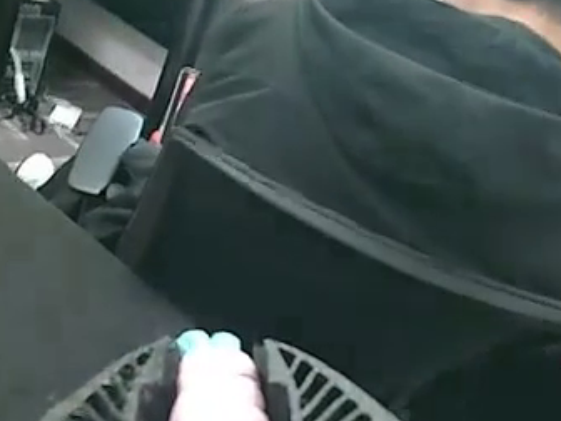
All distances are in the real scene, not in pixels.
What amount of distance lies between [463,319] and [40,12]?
2.20m

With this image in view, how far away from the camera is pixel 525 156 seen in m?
0.69

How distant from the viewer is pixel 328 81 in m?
0.69

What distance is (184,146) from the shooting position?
66.7cm

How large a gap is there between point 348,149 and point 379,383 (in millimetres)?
249

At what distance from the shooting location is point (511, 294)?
0.70 m

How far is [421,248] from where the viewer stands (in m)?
0.70

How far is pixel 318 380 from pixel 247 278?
578 millimetres

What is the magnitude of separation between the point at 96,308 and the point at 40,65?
86.46 inches

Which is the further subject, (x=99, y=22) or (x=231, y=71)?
(x=99, y=22)

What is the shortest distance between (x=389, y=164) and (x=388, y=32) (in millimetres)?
133

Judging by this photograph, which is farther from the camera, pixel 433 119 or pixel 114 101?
pixel 114 101

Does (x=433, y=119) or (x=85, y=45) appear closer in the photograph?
(x=433, y=119)

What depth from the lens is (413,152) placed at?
0.67 meters

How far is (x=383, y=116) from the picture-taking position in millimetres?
670

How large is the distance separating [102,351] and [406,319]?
301 mm

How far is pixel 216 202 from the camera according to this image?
0.67m

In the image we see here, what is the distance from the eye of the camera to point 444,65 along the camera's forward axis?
71.0 centimetres

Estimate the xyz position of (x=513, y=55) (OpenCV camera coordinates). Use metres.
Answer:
(0.215, -0.143, 0.709)

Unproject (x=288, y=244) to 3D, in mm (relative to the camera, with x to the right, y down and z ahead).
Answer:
(7, 30, 667)

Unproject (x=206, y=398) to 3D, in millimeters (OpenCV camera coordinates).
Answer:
(-12, 31, 125)
